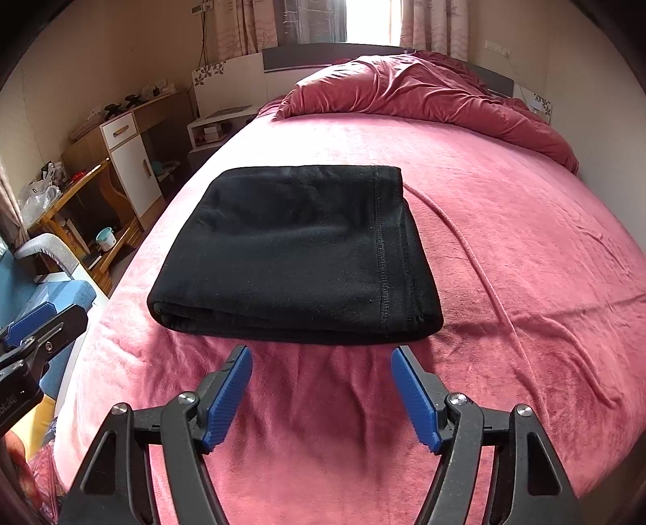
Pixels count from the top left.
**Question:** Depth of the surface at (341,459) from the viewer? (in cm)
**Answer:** 16.6 centimetres

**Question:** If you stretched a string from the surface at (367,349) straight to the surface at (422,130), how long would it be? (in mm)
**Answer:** 825 millimetres

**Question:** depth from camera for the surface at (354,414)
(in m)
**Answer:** 0.192 metres

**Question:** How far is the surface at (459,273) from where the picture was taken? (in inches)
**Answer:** 10.4 inches

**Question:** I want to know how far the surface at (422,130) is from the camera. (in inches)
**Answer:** 27.6 inches

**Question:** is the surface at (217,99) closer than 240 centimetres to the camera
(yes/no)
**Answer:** Yes

